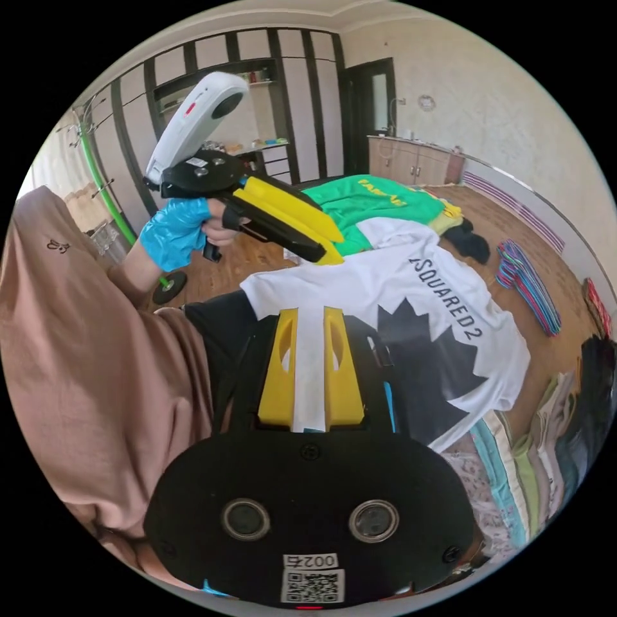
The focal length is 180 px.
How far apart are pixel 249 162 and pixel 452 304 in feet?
12.444

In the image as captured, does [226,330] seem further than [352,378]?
Yes

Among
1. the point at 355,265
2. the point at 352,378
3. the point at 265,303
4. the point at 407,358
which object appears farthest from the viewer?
the point at 355,265

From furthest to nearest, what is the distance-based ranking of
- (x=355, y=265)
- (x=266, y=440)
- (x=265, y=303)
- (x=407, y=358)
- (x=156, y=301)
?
(x=156, y=301) → (x=355, y=265) → (x=265, y=303) → (x=407, y=358) → (x=266, y=440)

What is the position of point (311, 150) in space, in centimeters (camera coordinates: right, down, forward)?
(1.0, -302.8, 259.4)

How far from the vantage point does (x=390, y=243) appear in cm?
52.1

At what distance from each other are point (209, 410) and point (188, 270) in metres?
2.178

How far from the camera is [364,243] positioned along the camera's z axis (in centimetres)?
52.6

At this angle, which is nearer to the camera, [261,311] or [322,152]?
[261,311]

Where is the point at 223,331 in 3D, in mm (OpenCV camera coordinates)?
(-174, 42, 330)

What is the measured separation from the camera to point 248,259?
1.786m

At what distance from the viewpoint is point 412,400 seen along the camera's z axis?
0.265m

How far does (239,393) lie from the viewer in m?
0.065

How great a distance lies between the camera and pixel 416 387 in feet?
0.909

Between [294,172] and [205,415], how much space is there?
3.820 m

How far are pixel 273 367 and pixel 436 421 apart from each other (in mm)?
360

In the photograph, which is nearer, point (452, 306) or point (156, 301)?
point (452, 306)

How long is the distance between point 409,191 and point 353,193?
0.343m

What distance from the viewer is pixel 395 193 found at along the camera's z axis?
801 millimetres

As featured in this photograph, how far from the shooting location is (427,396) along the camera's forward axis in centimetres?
27.2

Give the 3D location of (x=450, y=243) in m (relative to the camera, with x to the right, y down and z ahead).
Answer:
(0.633, -0.302, 0.629)

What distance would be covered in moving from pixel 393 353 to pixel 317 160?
153.50 inches

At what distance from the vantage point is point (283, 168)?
267.9 cm
